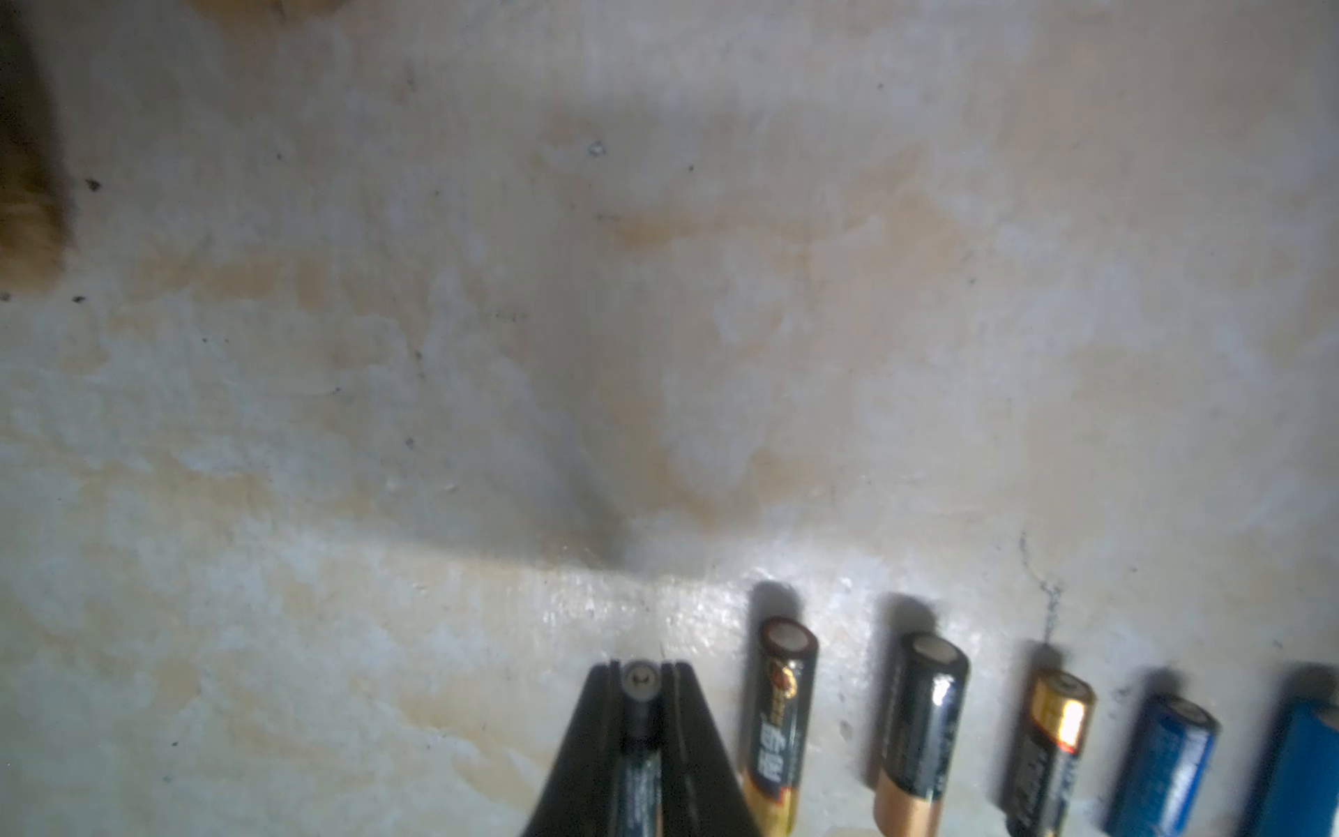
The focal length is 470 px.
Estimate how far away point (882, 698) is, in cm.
11.8
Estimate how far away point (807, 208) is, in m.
0.097
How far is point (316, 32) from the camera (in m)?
0.098
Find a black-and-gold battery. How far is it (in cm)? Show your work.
Location: (788, 643)
Edge pixels: (750, 724), (806, 730)
Size in pixels = √((806 − 750)² + (730 − 724)²) = 56 px
True size ≈ 1.3 cm
Distance = focal length × true size / size in pixels = 470 × 1.3 / 56 = 10.9 cm
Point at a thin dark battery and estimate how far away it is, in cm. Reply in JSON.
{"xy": [1048, 754], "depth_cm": 10.8}
